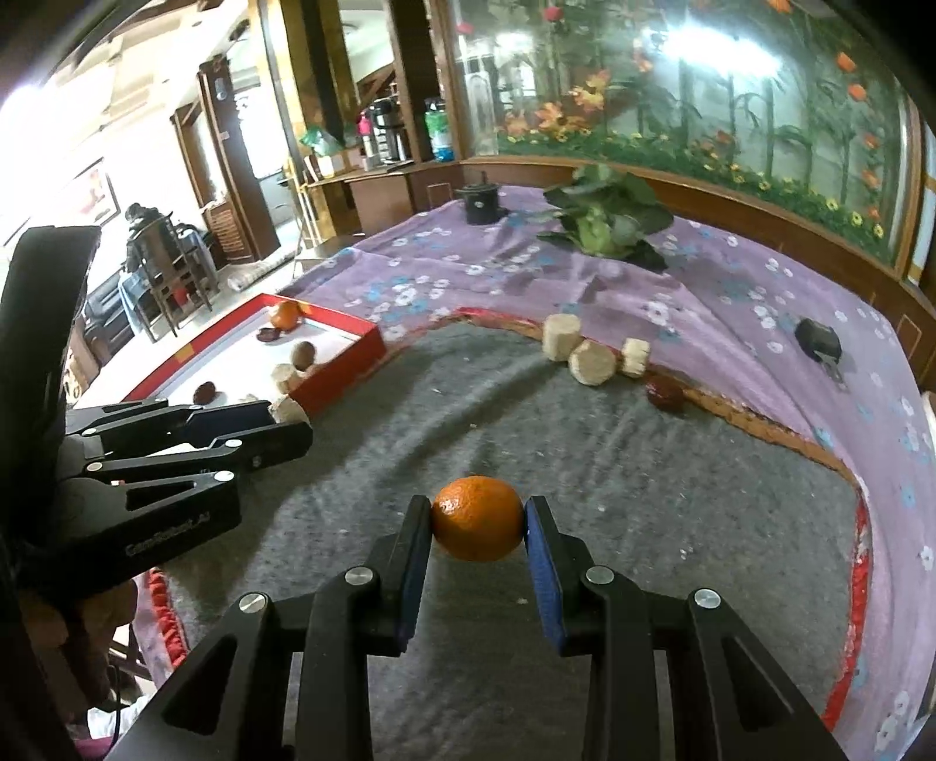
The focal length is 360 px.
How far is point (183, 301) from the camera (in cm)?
246.7
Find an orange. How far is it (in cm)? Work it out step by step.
Position in the image: (477, 518)
Opposite edges: (477, 475), (477, 561)
Size in pixels = 561 - 475 = 86 px
Physical size ≈ 2.9 cm
Depth = focal length · physical size / size in pixels = 360 · 2.9 / 86 = 12.1 cm
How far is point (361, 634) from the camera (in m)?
0.064
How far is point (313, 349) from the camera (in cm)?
28.9
